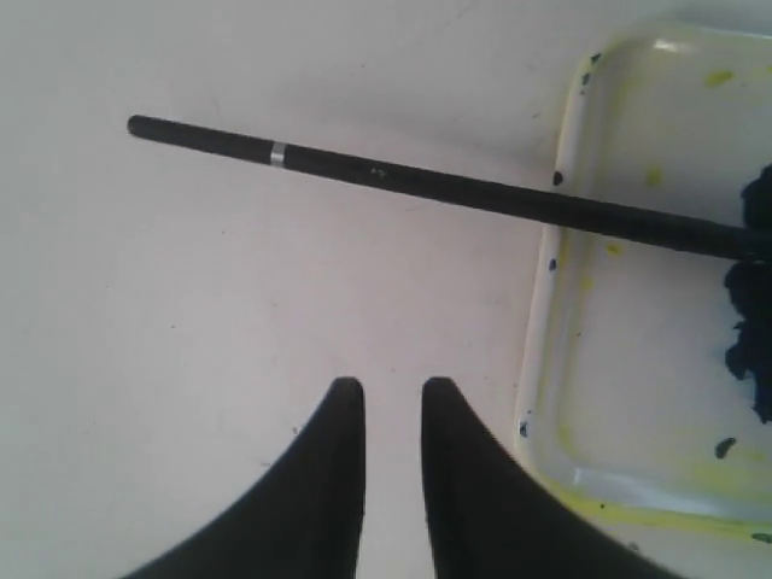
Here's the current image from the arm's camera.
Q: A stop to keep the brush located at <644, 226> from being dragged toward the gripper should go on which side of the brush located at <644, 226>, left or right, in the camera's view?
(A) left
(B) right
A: A
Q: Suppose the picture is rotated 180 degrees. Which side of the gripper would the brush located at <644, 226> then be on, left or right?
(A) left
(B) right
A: A
